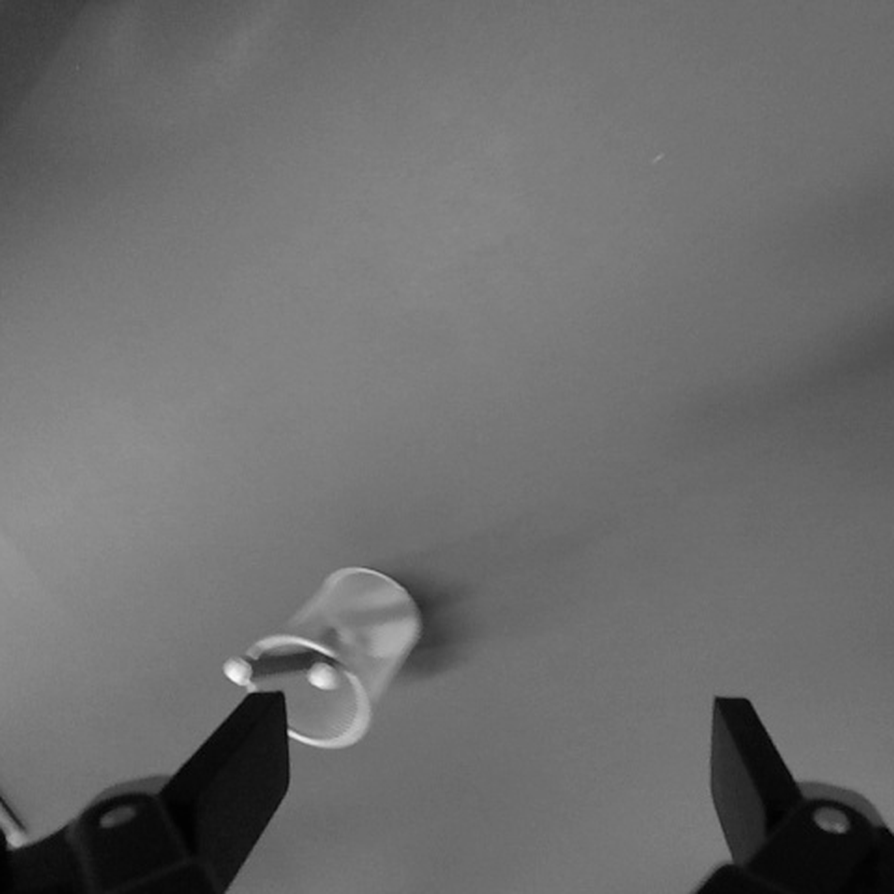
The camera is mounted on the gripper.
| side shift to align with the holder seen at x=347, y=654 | left: 12.7 cm |
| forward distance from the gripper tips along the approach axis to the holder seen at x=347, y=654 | 31.6 cm |
